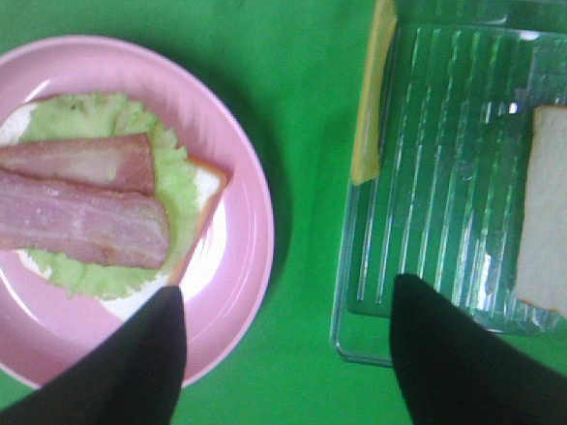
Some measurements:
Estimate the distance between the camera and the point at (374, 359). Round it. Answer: 12 inches
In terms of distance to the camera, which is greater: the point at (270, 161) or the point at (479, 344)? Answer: The point at (270, 161)
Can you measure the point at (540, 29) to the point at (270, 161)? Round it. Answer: 7 inches
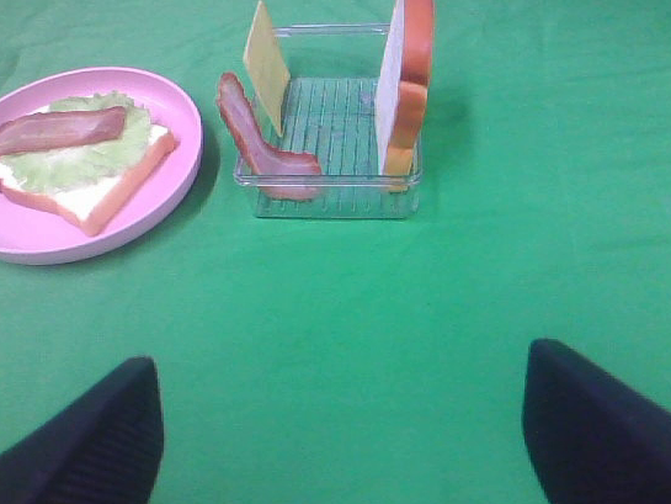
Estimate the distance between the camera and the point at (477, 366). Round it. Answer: 15 inches
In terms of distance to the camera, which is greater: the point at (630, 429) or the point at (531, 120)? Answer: The point at (531, 120)
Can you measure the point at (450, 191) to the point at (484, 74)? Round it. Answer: 6 inches
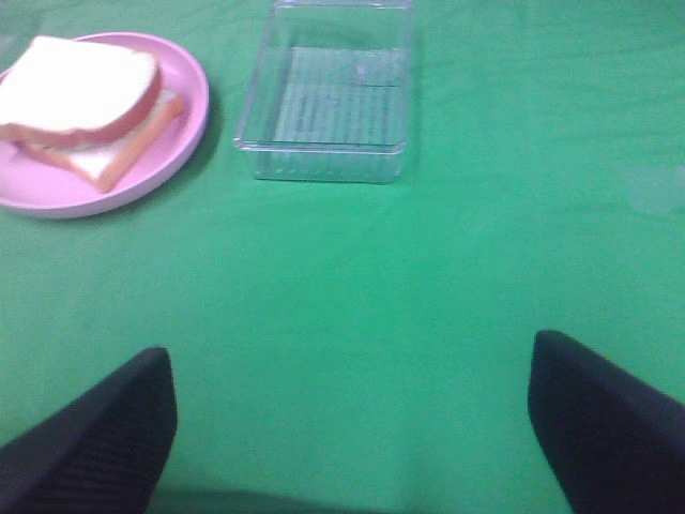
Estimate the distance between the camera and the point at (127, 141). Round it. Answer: 18 inches
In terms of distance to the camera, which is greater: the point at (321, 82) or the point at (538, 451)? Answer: The point at (321, 82)
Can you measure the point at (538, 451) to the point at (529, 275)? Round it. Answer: 5 inches
